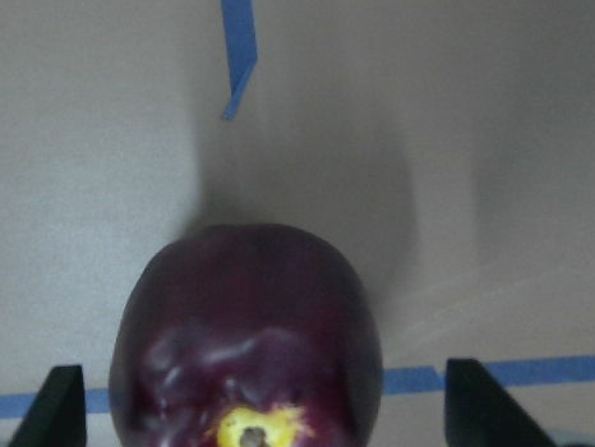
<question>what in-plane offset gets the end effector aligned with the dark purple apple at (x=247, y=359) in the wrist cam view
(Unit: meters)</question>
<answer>0.00 to the left, then 0.01 up</answer>
